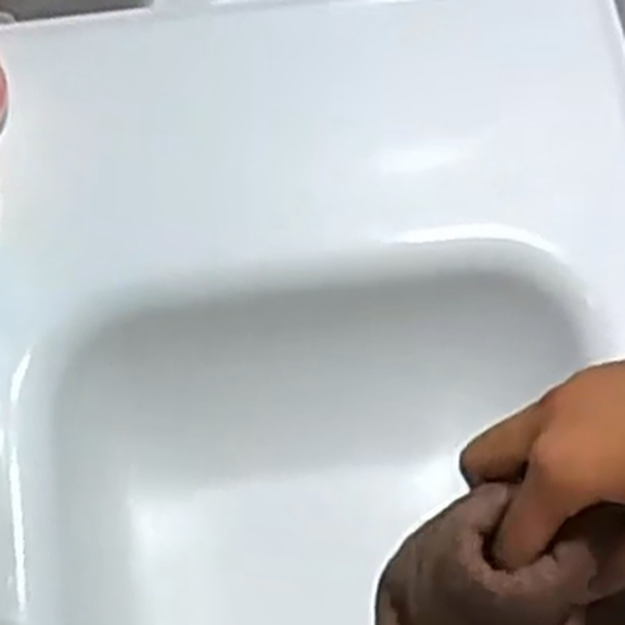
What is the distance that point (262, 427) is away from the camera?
27.11 inches

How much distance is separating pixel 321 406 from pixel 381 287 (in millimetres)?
88

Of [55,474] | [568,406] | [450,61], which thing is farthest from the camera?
[450,61]

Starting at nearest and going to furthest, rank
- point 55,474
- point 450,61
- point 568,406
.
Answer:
point 568,406, point 55,474, point 450,61

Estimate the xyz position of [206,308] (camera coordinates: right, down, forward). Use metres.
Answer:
(-0.062, -0.001, 0.647)

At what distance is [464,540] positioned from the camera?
13.99 inches

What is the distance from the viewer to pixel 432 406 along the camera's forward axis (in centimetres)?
69.9

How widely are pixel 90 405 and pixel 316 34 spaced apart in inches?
10.85

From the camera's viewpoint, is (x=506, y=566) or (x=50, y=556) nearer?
(x=506, y=566)

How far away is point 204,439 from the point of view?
26.86 inches

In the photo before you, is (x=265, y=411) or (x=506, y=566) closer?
(x=506, y=566)

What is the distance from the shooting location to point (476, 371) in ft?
2.26

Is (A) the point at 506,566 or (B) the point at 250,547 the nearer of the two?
(A) the point at 506,566

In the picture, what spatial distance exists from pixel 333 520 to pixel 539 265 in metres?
0.21

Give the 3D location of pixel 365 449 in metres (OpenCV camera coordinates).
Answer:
(0.035, 0.089, 0.706)

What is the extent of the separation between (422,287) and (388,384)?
69 mm

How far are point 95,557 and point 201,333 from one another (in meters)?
0.16

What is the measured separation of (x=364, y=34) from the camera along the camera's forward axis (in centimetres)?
73.0

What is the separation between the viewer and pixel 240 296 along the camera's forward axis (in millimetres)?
648

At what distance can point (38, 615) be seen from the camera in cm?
65.0

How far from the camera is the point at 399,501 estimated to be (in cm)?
71.5

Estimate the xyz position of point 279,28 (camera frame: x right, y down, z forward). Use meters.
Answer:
(-0.020, -0.176, 0.722)

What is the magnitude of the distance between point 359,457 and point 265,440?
6.4cm
